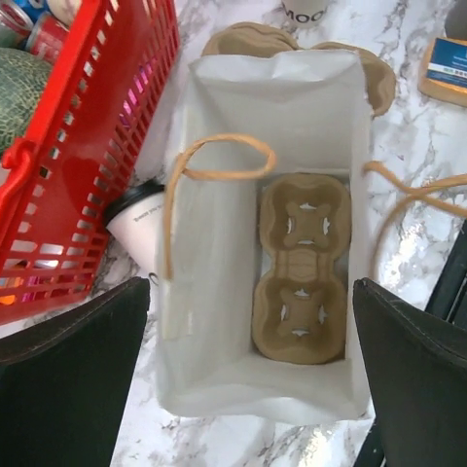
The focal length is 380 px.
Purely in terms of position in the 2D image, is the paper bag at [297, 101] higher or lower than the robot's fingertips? Higher
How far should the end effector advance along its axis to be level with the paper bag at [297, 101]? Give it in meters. 0.224 meters
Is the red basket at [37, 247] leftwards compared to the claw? Yes
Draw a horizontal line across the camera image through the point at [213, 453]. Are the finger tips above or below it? Above
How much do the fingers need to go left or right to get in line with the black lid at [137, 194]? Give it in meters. Left: 0.134 meters
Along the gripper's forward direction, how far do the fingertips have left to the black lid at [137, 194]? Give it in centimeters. 22.3 centimeters
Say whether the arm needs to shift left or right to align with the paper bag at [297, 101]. Right
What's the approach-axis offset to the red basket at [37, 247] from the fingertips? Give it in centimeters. 12.1 centimeters
